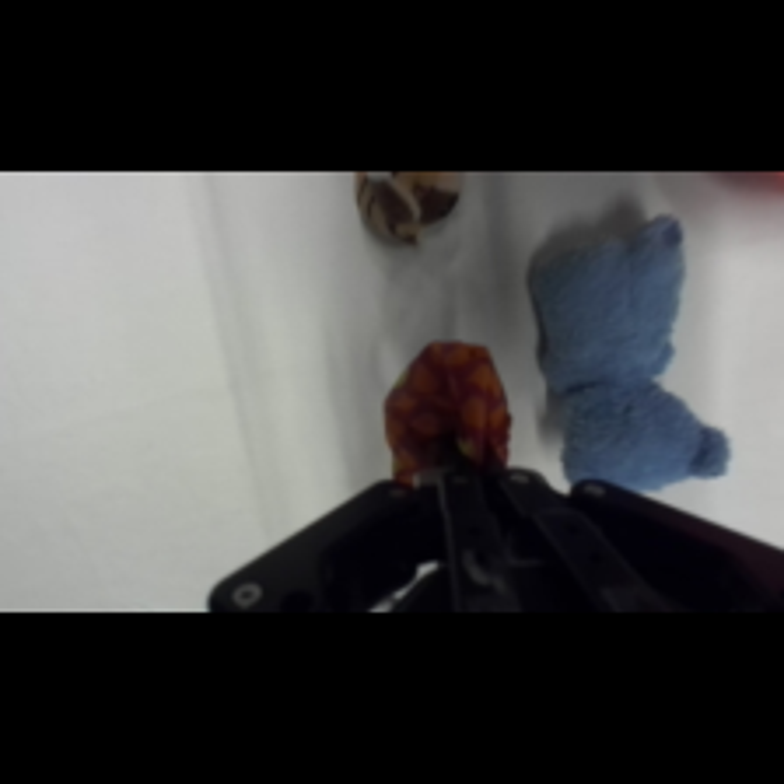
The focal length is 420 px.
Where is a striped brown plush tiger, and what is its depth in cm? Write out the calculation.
Location: (397, 204)
Opposite edges: (362, 208), (453, 208)
Size in the image = 453 - 362 = 91 px
Physical size ≈ 4.8 cm
Distance = focal length * physical size / size in the image = 420 * 4.8 / 91 = 22.2 cm
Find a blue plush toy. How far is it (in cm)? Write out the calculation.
Location: (607, 313)
Opposite edges: (601, 249), (653, 488)
Size in the image = sqrt((653 - 601)^2 + (488 - 249)^2) = 245 px
Physical size ≈ 13.1 cm
Distance = focal length * physical size / size in the image = 420 * 13.1 / 245 = 22.5 cm
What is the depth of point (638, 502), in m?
0.105
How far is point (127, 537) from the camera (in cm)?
34.4
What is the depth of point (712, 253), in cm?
26.3
